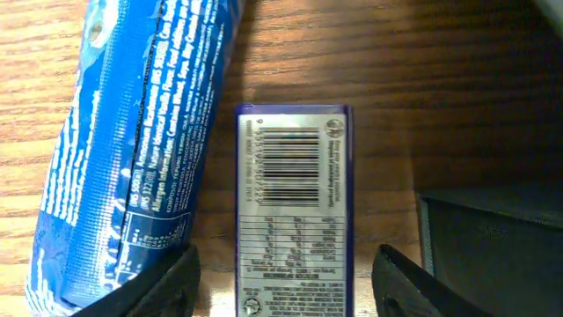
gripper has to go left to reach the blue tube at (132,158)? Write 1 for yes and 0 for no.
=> 1
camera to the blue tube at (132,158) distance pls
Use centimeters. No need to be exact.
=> Close to 8 centimetres.
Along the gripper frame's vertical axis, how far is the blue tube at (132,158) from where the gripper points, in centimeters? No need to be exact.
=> A correction of 4 centimetres up.
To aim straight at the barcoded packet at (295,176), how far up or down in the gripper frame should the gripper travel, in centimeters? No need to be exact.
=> That's 3 centimetres up, gripper frame.
